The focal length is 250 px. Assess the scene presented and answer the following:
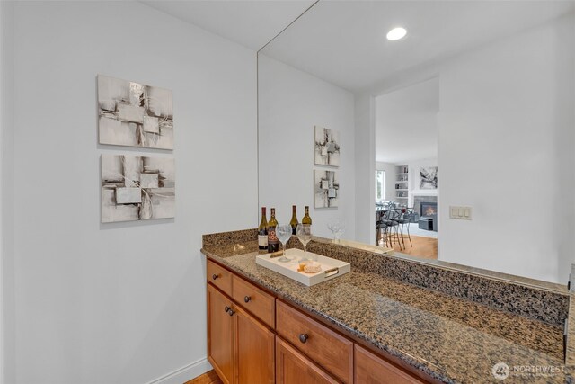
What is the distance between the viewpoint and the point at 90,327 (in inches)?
55.7

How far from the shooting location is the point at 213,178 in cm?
187

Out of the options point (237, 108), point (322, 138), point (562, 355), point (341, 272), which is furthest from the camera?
point (237, 108)

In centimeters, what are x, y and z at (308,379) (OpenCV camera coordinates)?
(8, 71, 95)

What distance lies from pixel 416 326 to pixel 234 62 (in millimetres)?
2080

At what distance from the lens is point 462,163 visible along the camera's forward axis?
0.86 m

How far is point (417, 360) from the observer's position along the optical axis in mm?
626

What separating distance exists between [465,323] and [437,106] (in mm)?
757

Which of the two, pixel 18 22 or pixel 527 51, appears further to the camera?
pixel 18 22

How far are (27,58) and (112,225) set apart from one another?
3.04 feet

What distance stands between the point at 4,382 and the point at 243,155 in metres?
1.73

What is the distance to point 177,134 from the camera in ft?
5.57

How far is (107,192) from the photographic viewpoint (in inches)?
55.9

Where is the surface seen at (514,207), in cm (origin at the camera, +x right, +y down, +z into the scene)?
(68, 5, 74)

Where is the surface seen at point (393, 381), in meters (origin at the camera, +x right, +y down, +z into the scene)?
(0.30, 0.53, 0.70)

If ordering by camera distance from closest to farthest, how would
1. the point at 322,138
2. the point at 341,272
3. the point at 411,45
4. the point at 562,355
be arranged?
the point at 562,355 → the point at 411,45 → the point at 341,272 → the point at 322,138

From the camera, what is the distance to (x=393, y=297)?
1001 mm

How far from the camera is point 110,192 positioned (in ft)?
4.68

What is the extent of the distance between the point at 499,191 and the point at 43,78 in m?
2.06

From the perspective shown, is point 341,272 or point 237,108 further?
point 237,108

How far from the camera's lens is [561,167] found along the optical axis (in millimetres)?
667

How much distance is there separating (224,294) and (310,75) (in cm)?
157

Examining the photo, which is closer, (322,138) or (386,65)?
(386,65)
